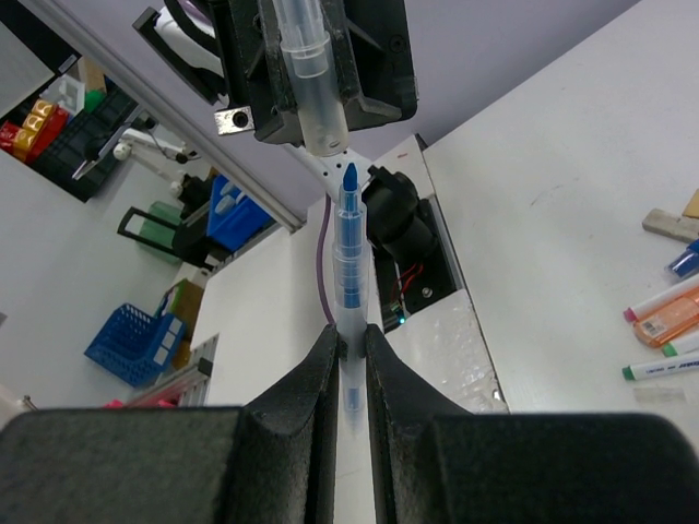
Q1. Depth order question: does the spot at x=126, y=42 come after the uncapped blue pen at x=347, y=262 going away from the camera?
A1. Yes.

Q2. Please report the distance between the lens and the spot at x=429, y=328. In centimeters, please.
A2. It's about 52.5 centimeters away.

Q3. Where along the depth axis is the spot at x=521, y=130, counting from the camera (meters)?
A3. I'd say 0.631 meters.

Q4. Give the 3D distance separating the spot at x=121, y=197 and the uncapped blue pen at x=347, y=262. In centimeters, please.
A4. 321.0 centimeters

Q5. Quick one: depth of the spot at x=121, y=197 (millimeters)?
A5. The depth is 2866 millimeters.

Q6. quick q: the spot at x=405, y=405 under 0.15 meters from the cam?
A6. Yes.

